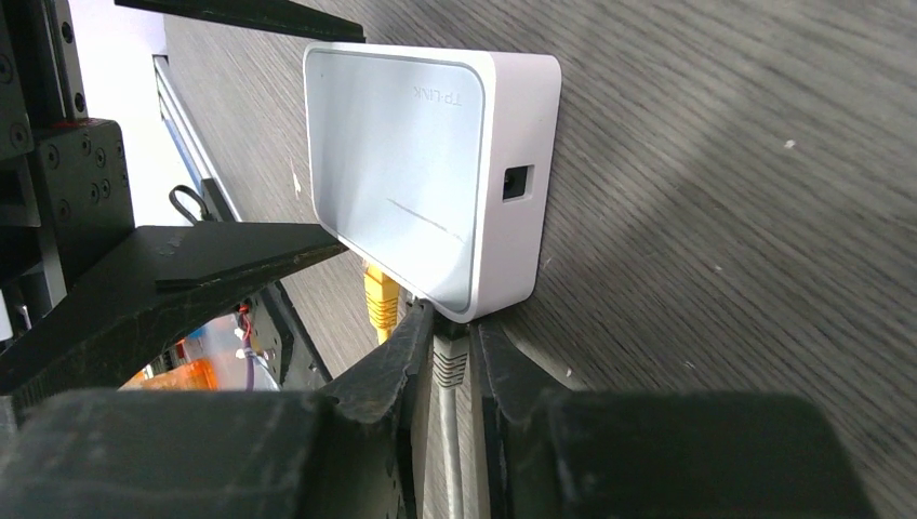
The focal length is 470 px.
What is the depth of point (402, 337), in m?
0.11
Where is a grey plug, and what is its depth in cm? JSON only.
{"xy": [450, 362], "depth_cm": 14.0}
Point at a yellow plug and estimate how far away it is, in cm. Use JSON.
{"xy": [380, 297], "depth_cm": 17.7}
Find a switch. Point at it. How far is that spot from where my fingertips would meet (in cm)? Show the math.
Where the fingertips would meet: pixel (451, 314), depth ≈ 14.9 cm
Switch: pixel (400, 173), depth ≈ 13.0 cm
Forward = object depth - fingertip depth = 13.0 - 14.9 = -1.9 cm
Right of the fingertips ≈ -1.4 cm
Down from the fingertips ≈ -4.1 cm
Straight-line distance = sqrt(forward^2 + right^2 + down^2) = sqrt((-1.9)^2 + (-1.4)^2 + (-4.1)^2) = 4.7 cm
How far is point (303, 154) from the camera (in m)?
0.25
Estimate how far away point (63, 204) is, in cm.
12.9
